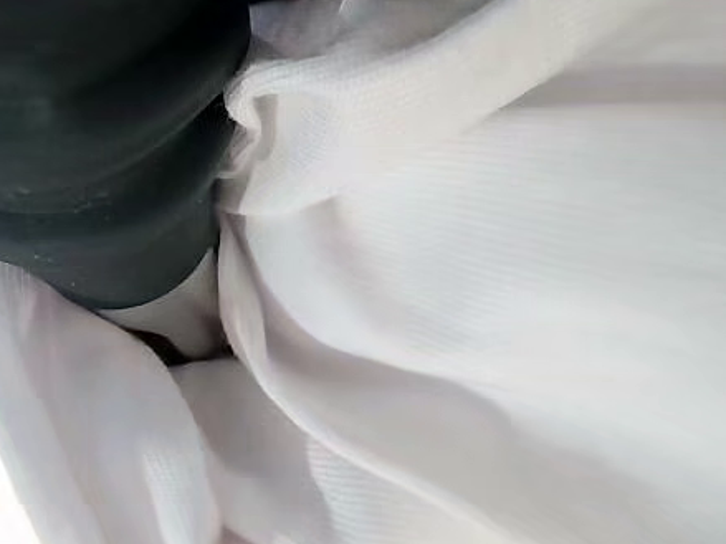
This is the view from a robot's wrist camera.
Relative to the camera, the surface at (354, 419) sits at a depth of 78 millimetres.
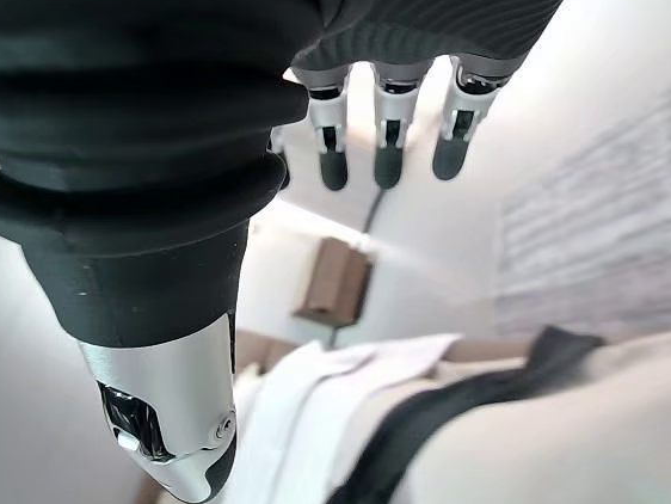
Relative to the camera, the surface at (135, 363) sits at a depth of 68 millimetres.
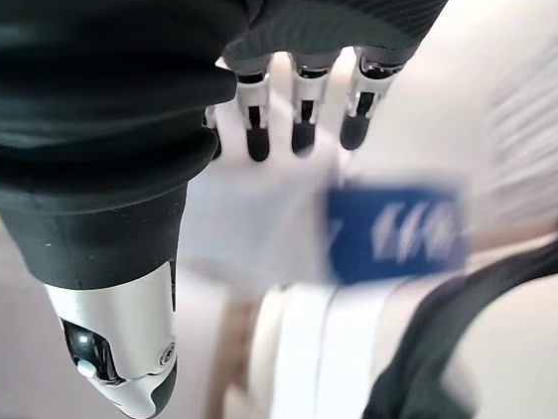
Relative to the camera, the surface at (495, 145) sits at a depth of 1067 millimetres.
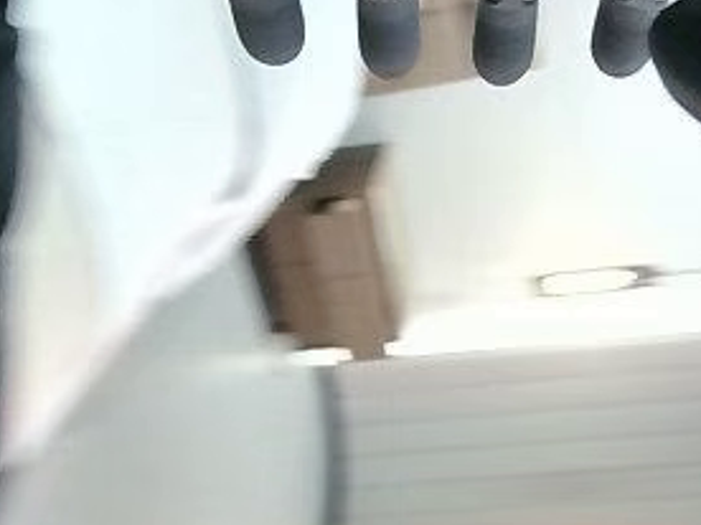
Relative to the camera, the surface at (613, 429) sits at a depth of 2284 millimetres.
